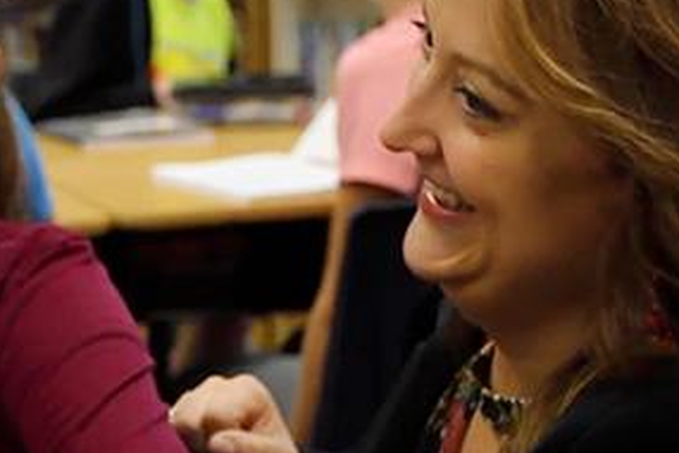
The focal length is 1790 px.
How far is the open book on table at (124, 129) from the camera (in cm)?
372.1
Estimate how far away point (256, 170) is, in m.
3.250
